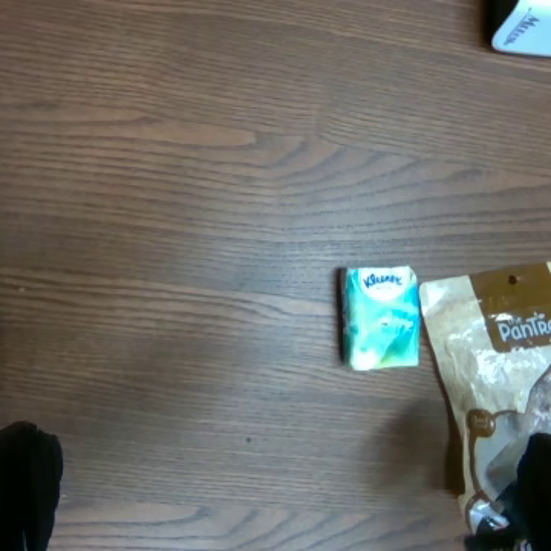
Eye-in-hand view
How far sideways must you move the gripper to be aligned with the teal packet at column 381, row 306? Looks like 0.069 m to the right.
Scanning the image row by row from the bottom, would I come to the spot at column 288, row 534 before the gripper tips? Yes.
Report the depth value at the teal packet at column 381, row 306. The camera is 0.356 m from the teal packet at column 381, row 306.
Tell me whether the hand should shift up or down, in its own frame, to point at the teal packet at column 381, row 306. To aim directly at the teal packet at column 381, row 306, the end effector must shift, in its own frame, down.
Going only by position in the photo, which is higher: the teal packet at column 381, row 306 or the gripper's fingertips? In the photo, the teal packet at column 381, row 306 appears higher than the gripper's fingertips.
